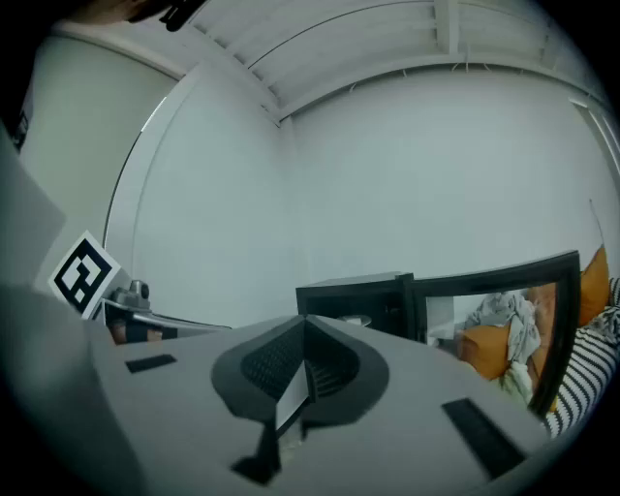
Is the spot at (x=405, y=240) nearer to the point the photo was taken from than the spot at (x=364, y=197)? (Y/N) Y.
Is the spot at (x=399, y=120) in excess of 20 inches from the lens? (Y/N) Y.
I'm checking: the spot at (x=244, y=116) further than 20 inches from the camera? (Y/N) Y.
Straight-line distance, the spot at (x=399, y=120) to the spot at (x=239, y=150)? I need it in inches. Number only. 48
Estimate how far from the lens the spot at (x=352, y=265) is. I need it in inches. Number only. 36
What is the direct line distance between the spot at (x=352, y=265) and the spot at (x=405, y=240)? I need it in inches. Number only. 14
